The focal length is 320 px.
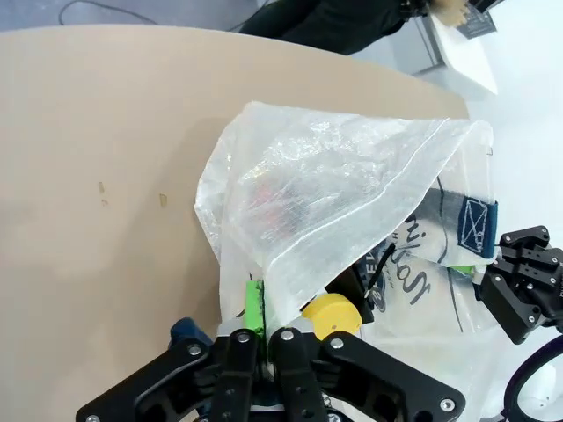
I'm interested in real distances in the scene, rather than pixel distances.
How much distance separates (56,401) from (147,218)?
19.1 centimetres

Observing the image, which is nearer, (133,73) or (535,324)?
(535,324)

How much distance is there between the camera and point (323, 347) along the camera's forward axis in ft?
0.34

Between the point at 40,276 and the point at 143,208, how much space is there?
0.11 meters

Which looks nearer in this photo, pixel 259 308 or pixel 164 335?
pixel 259 308

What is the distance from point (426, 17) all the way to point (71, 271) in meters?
1.05

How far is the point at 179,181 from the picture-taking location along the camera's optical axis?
288mm

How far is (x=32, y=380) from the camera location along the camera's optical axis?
0.605 feet

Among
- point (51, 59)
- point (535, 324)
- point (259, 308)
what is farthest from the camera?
point (51, 59)

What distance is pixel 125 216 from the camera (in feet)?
0.84

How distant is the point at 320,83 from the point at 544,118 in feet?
3.79

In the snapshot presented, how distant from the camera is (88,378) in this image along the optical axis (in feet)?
0.71

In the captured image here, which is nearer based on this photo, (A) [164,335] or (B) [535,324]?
(B) [535,324]

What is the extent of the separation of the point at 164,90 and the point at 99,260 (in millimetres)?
173

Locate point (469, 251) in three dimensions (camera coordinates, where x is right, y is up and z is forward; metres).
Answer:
(0.133, -0.018, 0.206)

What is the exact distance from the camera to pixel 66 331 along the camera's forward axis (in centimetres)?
21.3

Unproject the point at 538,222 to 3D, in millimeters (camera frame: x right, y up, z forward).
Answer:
(1049, 17, 1040)

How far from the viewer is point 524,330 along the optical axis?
17.6 centimetres

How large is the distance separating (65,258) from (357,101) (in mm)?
432

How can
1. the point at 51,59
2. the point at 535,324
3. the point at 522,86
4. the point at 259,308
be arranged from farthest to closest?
1. the point at 522,86
2. the point at 51,59
3. the point at 535,324
4. the point at 259,308

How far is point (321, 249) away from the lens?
13.9cm

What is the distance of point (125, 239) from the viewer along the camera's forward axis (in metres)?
0.25

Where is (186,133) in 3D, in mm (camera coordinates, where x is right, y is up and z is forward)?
(-100, 92, 294)
